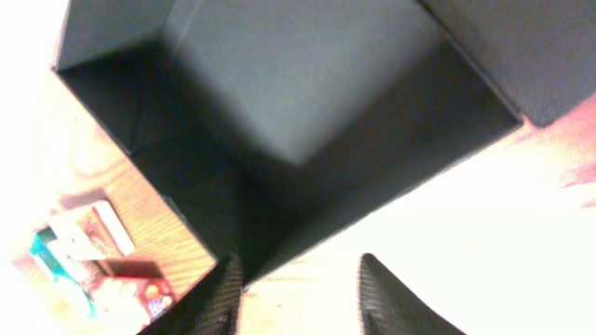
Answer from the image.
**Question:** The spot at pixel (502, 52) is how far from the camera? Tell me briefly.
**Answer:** 151 millimeters, roughly.

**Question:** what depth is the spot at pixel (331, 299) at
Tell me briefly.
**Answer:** Approximately 276 millimeters.

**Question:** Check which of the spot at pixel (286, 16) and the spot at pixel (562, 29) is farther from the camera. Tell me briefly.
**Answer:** The farther one is the spot at pixel (286, 16).

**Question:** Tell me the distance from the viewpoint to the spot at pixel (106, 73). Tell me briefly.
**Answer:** The depth is 224 millimeters.

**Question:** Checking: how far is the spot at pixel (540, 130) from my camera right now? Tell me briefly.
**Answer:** Roughly 156 millimeters from the viewpoint.

